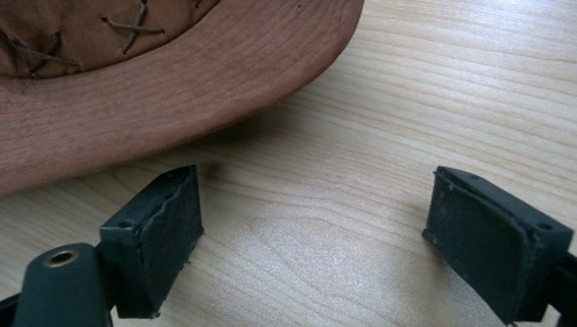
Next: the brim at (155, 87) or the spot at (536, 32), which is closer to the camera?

The brim at (155, 87)

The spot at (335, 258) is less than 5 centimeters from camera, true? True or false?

False

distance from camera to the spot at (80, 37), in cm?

12.3 centimeters

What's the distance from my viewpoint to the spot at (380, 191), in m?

0.115 meters

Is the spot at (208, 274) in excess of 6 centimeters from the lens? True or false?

True

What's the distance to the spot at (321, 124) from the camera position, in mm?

131 millimeters

